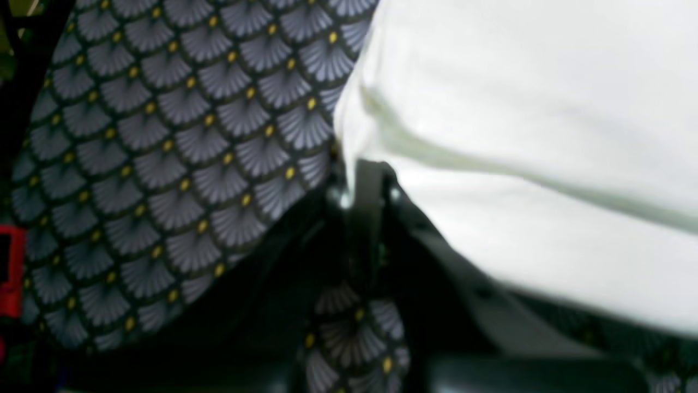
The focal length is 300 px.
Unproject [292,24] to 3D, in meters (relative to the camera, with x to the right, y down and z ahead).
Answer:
(-0.036, -0.101, 0.171)

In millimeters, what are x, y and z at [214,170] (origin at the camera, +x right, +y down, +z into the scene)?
(-78, -16, 163)

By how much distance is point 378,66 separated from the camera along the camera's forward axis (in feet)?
0.475

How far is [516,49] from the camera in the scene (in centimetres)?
14.4

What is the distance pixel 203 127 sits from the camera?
0.169 m

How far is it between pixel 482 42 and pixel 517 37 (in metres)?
0.017

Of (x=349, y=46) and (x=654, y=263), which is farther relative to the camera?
(x=349, y=46)

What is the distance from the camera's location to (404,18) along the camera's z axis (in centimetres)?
15.0

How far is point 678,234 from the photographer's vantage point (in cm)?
12.3

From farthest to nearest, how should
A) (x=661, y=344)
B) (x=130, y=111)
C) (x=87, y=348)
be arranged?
(x=130, y=111) → (x=87, y=348) → (x=661, y=344)

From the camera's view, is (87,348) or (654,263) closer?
(654,263)

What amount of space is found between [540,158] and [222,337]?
14.2 cm

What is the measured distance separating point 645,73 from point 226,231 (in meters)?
0.218

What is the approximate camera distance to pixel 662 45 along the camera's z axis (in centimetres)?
13.6

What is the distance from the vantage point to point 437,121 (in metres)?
0.140

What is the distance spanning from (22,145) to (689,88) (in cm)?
37.3

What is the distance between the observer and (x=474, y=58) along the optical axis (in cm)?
14.6

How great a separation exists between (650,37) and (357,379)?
0.697ft

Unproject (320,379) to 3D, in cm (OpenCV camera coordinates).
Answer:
(-1.6, 8.5, 14.0)

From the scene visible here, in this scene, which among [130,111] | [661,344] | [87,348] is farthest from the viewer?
[130,111]

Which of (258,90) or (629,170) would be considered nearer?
(629,170)

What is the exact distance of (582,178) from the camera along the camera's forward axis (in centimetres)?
13.0

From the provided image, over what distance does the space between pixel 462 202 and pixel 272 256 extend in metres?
0.095
